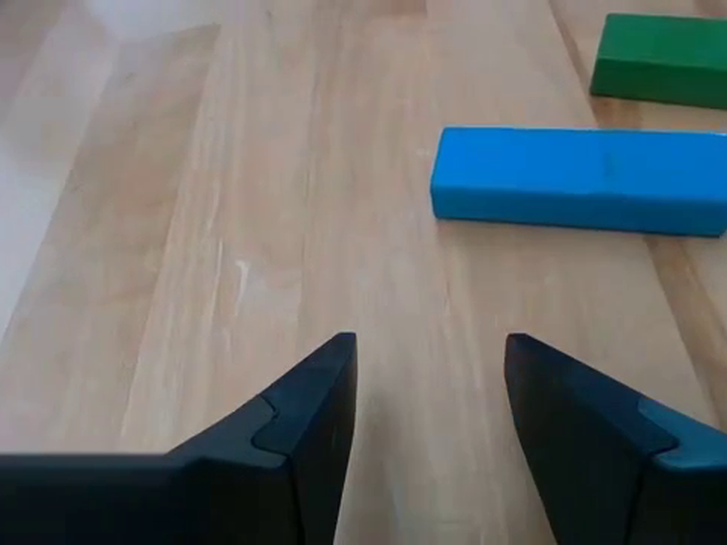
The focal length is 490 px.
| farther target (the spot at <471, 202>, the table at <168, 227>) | The table at <168, 227>. |
